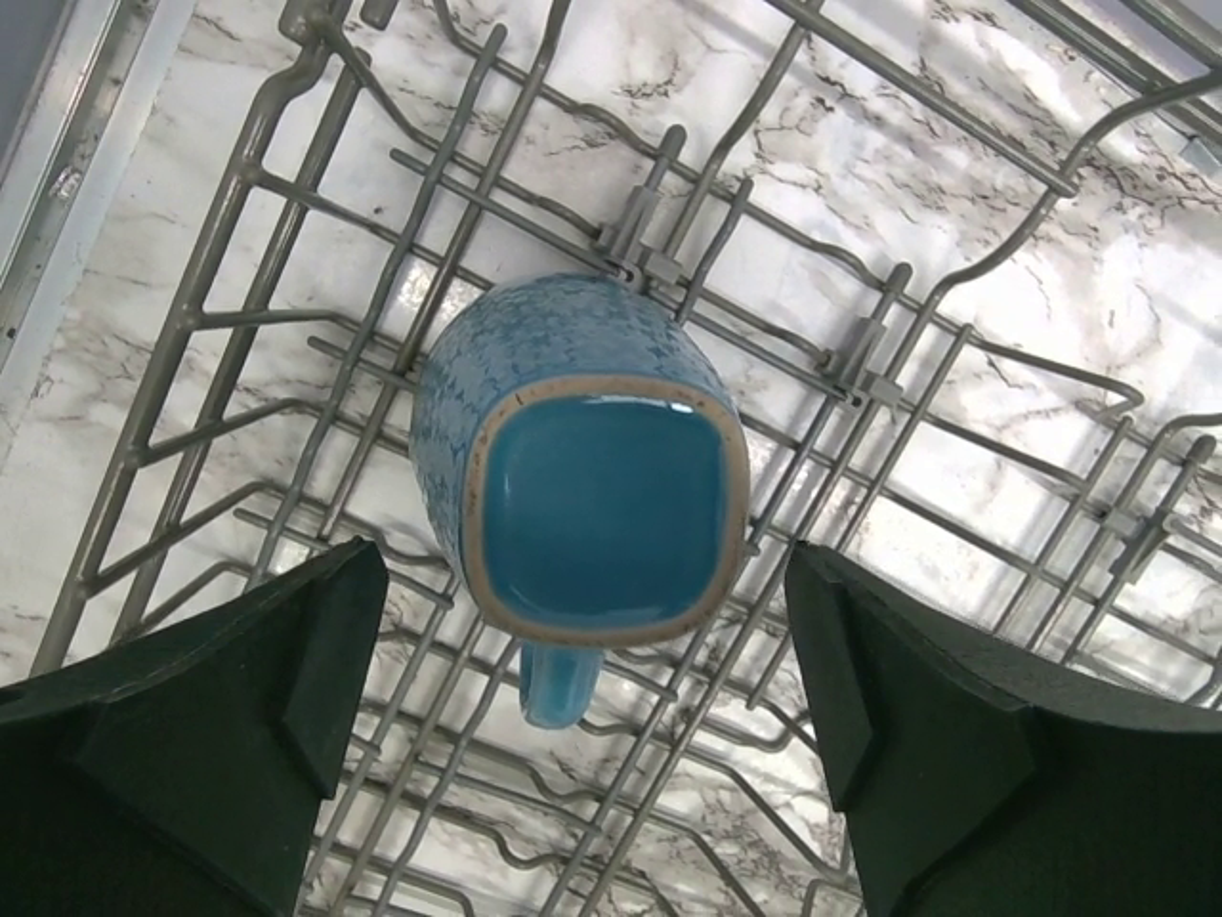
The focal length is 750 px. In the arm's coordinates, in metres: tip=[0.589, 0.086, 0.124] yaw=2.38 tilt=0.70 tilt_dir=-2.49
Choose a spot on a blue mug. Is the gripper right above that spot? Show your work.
Blue mug: at (579, 447)
Where the gripper would land: (583, 562)
Gap right in the image: about -0.002 m
Gap up in the image: about 0.026 m
Image right, in the arm's axes = (cos(yaw), sin(yaw)) = (cos(2.38), sin(2.38)) = (-0.724, 0.690)
Image up, in the arm's axes = (-sin(yaw), cos(yaw)) = (-0.690, -0.724)
Move = gap right * image right + gap up * image up = -0.002 * (-0.724, 0.690) + 0.026 * (-0.690, -0.724) = (-0.016, -0.020) m
Target = tip + move = (0.589, 0.086) + (-0.016, -0.020) = (0.573, 0.066) m
Distance to move = sqrt((-0.016)^2 + (-0.020)^2) = 0.026 m
Lined up (within 0.02 m)? 0.026 >= 0.02, so no
